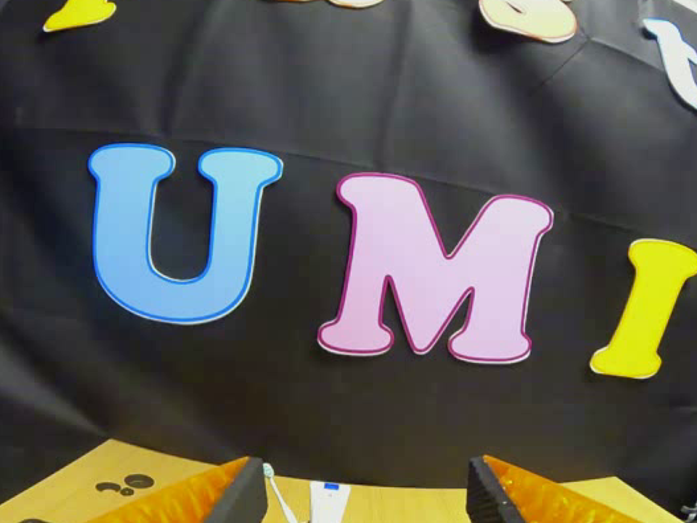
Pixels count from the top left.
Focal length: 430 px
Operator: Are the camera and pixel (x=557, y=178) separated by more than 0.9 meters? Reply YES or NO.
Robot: NO
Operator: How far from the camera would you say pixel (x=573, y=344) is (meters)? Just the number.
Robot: 0.660
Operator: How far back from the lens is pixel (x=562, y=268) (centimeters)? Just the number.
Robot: 65.7
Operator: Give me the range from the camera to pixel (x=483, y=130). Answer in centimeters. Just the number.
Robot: 64.8
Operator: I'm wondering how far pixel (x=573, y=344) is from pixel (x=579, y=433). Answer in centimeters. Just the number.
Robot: 21.8
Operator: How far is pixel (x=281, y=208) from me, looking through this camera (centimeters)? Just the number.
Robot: 63.6
